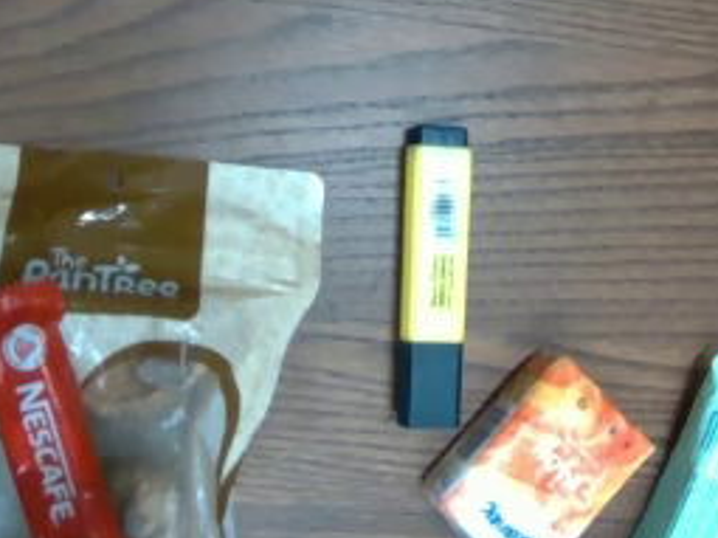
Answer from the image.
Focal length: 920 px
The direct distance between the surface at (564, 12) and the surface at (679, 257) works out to 11.3 cm.
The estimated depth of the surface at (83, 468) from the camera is 30.7 cm.
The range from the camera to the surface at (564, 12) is 37.2 cm.
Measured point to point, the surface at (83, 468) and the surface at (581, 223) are 21.4 cm apart.
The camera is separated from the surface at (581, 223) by 37.8 cm.
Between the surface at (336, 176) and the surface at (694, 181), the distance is 15.3 cm.
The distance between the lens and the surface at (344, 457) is 36.4 cm.
